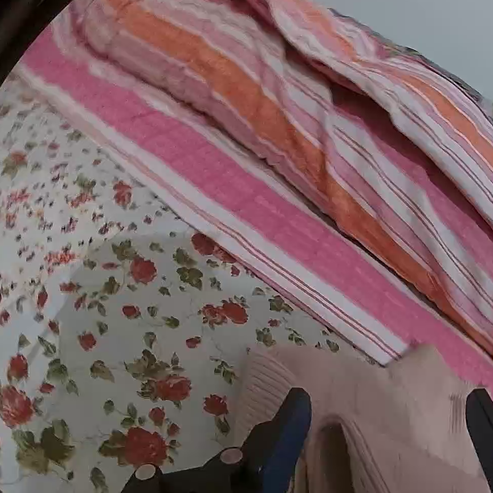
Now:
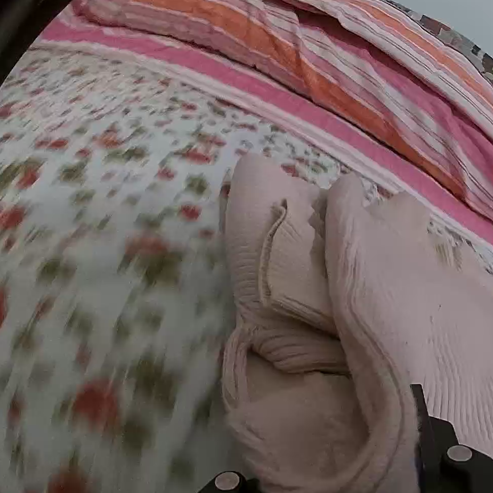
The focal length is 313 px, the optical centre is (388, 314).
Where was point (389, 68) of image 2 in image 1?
[450, 201]
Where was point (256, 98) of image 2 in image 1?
[256, 234]
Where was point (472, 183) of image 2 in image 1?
out of view
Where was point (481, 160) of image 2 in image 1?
out of view
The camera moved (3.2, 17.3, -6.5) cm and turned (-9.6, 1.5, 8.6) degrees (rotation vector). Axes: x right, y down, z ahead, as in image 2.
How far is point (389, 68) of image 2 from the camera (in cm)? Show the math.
Match in image 1: (450, 201)
Lens distortion: too large to triangulate
Estimated depth ≈ 33.0 cm
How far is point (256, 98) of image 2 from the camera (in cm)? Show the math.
Match in image 1: (256, 234)
Lens distortion: too large to triangulate
Estimated depth ≈ 28.9 cm
